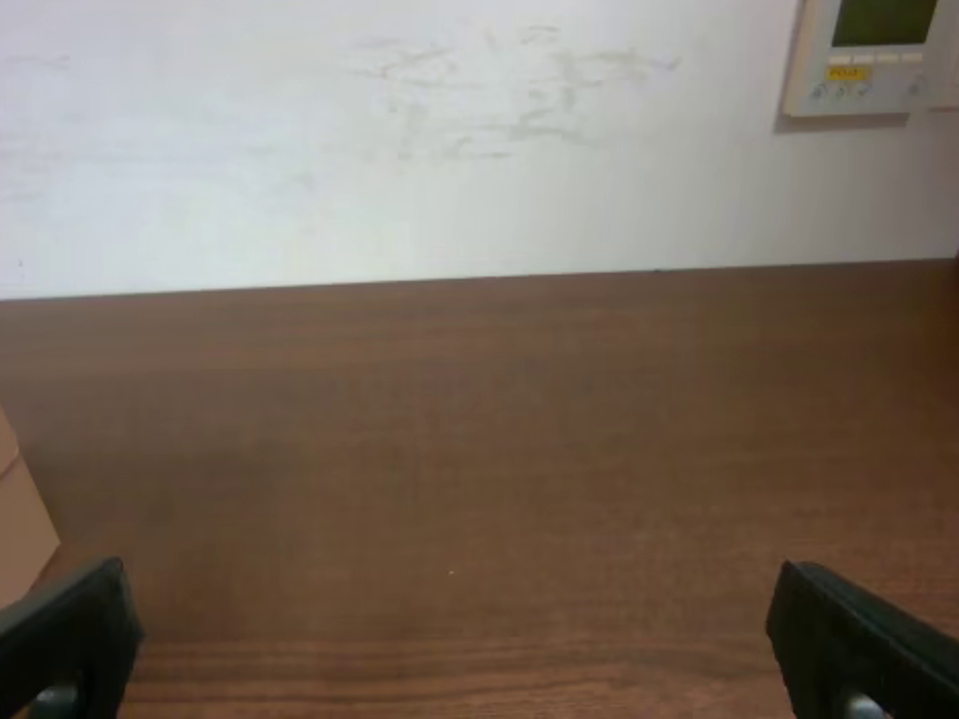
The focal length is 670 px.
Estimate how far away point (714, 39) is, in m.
0.54
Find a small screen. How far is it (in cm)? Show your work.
Location: (892, 33)
Endpoints: (839, 14), (933, 14)
Apparent size = 933 - 839 = 94 px
Physical size ≈ 7.9 cm
Depth = focal length * physical size / apparent size = 670 * 7.9 / 94 = 56.3 cm
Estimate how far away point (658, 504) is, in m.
0.35
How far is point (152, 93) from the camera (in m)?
0.54
